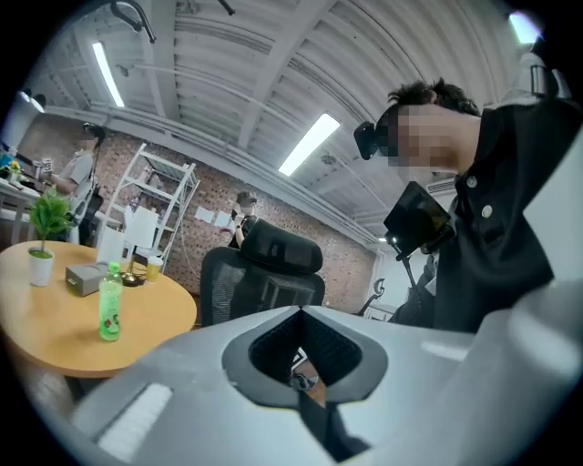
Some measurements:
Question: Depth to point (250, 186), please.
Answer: 2.56 m

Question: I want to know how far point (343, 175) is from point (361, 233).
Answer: 2.05 m

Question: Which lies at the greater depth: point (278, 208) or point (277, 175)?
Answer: Point (278, 208)

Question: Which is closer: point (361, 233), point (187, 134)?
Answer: Point (187, 134)

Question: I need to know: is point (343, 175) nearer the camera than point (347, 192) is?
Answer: Yes

